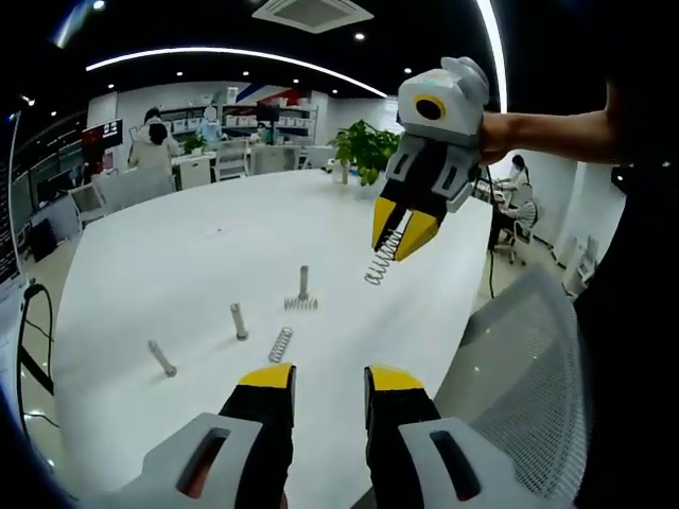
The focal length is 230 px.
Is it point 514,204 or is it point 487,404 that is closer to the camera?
point 487,404

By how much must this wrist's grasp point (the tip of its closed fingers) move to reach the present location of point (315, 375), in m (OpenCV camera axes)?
(-0.026, 0.074, 0.127)

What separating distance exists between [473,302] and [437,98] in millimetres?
392

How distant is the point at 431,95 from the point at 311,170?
4.682ft

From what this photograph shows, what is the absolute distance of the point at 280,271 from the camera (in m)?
0.412

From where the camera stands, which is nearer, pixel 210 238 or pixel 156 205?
pixel 210 238

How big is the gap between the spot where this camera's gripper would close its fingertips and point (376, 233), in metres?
0.121

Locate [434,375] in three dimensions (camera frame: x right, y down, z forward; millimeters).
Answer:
(132, 148, 249)

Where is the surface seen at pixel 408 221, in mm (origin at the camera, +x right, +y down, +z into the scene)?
(63, -36, 180)

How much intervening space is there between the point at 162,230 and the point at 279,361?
55.0 centimetres

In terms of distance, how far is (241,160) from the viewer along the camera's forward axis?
2691mm

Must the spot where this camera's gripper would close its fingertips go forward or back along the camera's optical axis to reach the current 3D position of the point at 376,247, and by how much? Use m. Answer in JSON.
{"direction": "forward", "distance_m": 0.081}

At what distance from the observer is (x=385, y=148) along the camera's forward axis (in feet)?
2.535

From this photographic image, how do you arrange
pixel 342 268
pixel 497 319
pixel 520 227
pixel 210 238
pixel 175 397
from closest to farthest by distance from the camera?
1. pixel 175 397
2. pixel 497 319
3. pixel 342 268
4. pixel 210 238
5. pixel 520 227

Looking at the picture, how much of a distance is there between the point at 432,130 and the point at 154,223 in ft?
2.557

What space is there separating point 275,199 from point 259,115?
3.831 meters

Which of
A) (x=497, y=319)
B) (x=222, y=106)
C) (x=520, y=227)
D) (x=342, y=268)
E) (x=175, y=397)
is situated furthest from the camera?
(x=222, y=106)

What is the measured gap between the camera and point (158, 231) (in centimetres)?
50.2

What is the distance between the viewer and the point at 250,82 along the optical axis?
4.271 meters

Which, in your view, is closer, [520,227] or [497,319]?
[497,319]

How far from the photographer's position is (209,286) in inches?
13.75

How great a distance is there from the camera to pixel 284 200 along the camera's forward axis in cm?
78.4

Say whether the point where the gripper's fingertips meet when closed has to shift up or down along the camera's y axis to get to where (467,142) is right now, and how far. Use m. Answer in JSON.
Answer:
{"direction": "up", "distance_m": 0.168}

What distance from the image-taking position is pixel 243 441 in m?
0.045

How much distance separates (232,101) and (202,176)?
3458 millimetres

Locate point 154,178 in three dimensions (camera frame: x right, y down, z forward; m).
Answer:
(-1.009, -0.479, 0.885)

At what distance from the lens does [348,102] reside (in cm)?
575.7
